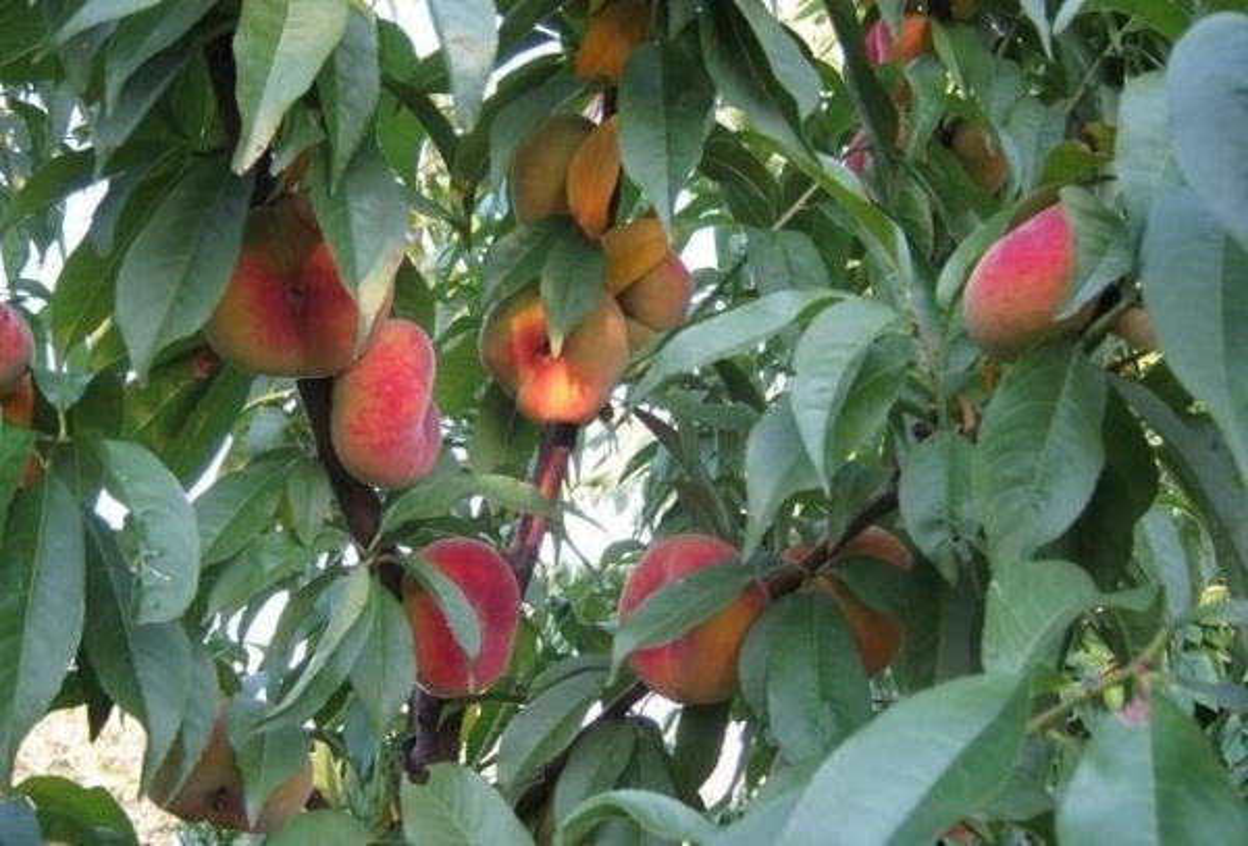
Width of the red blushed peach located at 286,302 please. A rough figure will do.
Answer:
3 in
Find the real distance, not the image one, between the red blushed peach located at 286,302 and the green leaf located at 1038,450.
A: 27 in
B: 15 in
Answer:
B
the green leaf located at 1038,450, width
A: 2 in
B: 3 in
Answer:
A
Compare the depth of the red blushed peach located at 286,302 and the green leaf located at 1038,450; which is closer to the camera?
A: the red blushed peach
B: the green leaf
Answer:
B
